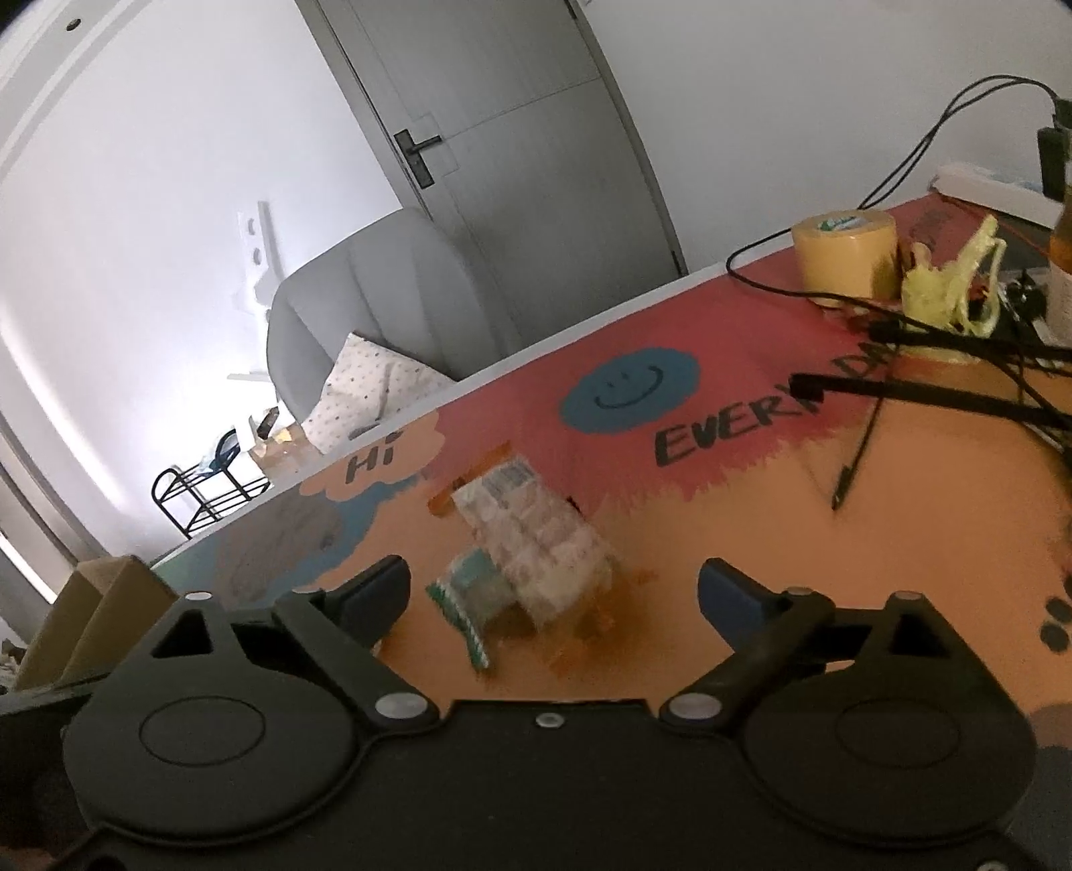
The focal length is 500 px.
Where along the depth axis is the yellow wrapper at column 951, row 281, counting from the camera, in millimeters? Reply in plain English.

The yellow wrapper at column 951, row 281 has a depth from the camera of 200 mm.

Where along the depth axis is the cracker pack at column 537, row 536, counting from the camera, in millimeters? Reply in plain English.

The cracker pack at column 537, row 536 has a depth from the camera of 189 mm.

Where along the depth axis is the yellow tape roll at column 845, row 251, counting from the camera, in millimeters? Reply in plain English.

The yellow tape roll at column 845, row 251 has a depth from the camera of 266 mm.

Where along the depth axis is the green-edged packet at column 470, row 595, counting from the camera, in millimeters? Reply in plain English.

The green-edged packet at column 470, row 595 has a depth from the camera of 216 mm.

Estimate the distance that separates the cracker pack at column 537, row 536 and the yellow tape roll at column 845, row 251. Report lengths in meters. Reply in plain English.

The Euclidean distance from the cracker pack at column 537, row 536 to the yellow tape roll at column 845, row 251 measures 0.264 m.

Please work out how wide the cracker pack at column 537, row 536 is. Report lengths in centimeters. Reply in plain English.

The physical width of the cracker pack at column 537, row 536 comes out to 3.7 cm.

